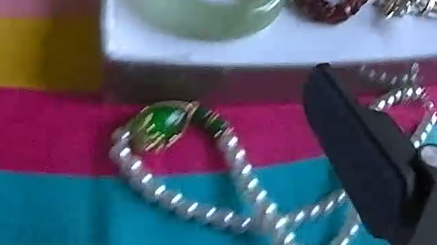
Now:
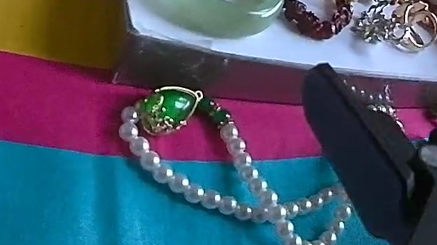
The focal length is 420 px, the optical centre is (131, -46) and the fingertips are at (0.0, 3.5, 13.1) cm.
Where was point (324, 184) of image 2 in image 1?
[335, 186]
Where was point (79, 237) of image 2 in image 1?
out of view
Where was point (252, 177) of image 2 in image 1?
[249, 187]
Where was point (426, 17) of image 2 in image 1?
out of view
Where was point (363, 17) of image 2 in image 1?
out of view
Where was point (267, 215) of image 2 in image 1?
[263, 227]
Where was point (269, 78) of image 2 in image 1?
[271, 80]
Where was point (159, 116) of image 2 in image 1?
[150, 133]
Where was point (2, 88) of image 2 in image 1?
out of view
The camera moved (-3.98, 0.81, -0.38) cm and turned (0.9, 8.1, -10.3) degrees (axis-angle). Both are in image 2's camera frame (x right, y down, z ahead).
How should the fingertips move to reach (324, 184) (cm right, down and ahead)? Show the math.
Match in image 1: (335, 186)
Lens distortion: too large to triangulate
Estimated depth ~ 15.4 cm
Right of the camera ~ 8.7 cm
Down from the camera ~ 10.4 cm
Offset = (right, down, depth) - fingertips = (8.7, 10.4, 15.4) - (0.0, 3.5, 13.1) = (8.7, 6.9, 2.3) cm
Between the fingers? no
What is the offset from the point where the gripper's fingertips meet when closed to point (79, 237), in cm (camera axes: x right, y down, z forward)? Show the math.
Match in image 1: out of view, so can't triangulate
Estimated depth ~ 11.7 cm
Right of the camera ~ -1.7 cm
Down from the camera ~ 9.6 cm
Offset = (right, down, depth) - fingertips = (-1.7, 9.6, 11.7) - (0.0, 3.5, 13.1) = (-1.7, 6.1, -1.4) cm
Between the fingers? no
